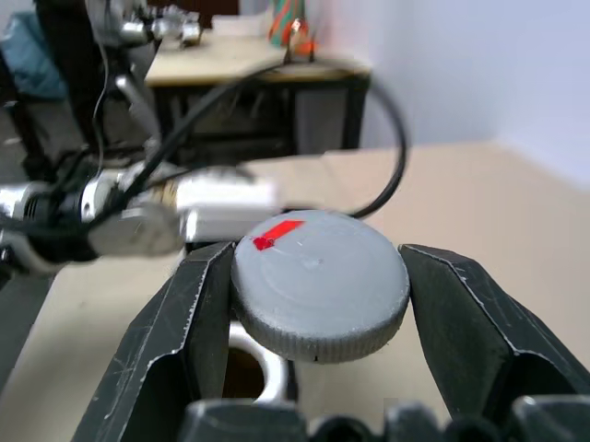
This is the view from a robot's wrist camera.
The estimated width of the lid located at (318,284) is 4.5 cm.
